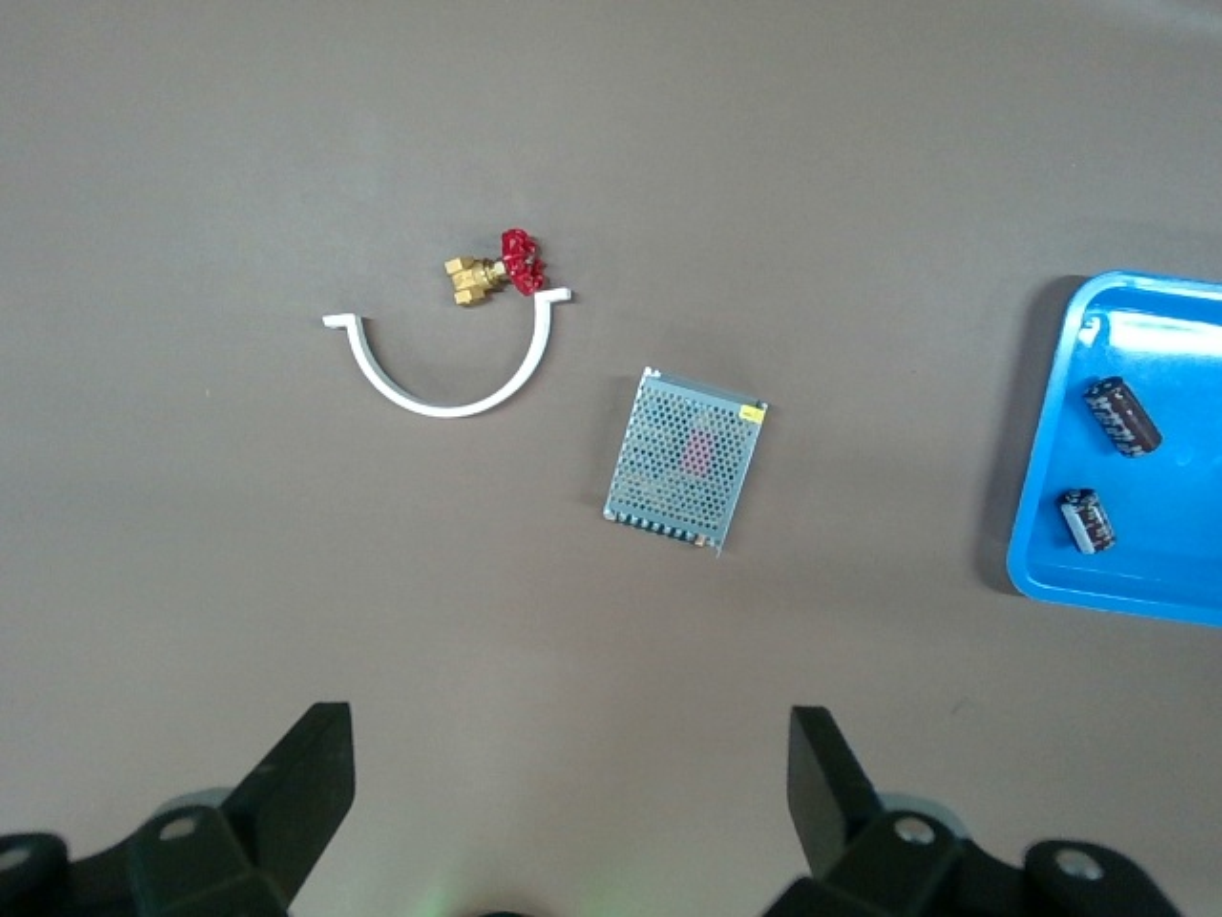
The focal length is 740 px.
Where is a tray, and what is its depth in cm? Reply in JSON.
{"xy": [1148, 329], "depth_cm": 58.3}
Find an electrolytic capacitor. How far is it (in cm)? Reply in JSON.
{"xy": [1114, 402], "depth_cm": 56.6}
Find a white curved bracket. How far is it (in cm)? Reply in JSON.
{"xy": [562, 295], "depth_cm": 57.8}
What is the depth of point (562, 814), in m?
0.677
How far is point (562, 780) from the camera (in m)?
0.671
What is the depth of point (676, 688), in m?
0.653
